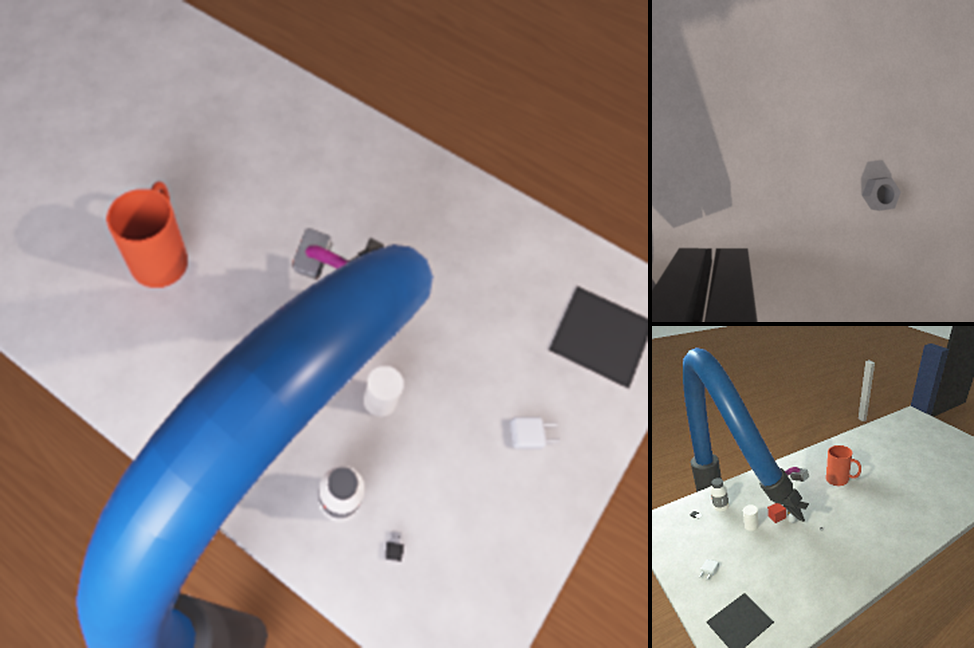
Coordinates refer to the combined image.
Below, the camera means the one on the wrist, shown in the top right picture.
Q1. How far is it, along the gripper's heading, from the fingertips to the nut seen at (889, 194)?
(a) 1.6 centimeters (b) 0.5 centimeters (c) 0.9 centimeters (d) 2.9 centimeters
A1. (d) 2.9 centimeters

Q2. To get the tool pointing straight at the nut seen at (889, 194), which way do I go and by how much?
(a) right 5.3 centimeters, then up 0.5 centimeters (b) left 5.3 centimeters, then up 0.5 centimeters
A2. (a) right 5.3 centimeters, then up 0.5 centimeters

